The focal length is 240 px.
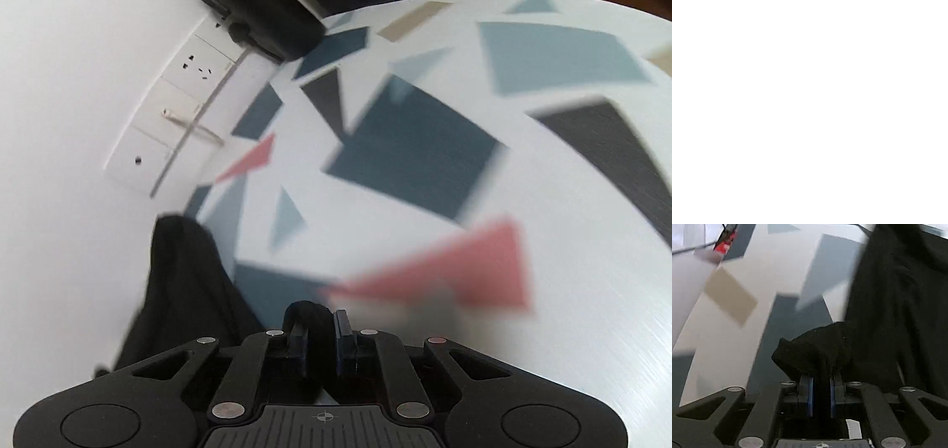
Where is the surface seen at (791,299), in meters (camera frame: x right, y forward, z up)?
(-0.022, 0.278, 0.042)

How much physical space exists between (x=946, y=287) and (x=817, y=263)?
186 mm

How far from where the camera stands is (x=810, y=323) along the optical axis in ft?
0.85

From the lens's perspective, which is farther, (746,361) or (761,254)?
(761,254)

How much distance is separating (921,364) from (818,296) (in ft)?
0.46

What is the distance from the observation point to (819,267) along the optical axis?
31.0cm

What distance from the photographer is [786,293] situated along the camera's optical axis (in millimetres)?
282

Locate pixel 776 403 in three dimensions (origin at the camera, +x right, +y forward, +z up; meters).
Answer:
(-0.012, 0.086, -0.025)

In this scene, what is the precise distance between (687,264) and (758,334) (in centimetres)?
14.8

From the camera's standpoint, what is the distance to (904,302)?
27.2 centimetres

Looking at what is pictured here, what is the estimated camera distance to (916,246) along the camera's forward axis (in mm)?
319

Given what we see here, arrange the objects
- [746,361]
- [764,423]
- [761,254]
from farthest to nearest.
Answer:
[761,254], [746,361], [764,423]

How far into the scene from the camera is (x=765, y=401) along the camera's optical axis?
3.41 inches

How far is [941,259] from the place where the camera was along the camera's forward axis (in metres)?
0.32

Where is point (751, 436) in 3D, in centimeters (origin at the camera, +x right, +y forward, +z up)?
(-1.7, 6.6, -3.0)

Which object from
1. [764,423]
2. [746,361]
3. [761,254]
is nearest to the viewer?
[764,423]

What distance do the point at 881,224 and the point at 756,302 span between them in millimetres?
220

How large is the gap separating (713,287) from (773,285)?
7.3 centimetres

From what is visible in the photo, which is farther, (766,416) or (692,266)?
(692,266)

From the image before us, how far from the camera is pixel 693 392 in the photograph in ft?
0.66

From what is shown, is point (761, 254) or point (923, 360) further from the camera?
point (761, 254)

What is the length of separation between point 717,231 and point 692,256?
3.35 inches

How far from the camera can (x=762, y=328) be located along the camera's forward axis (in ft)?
0.82
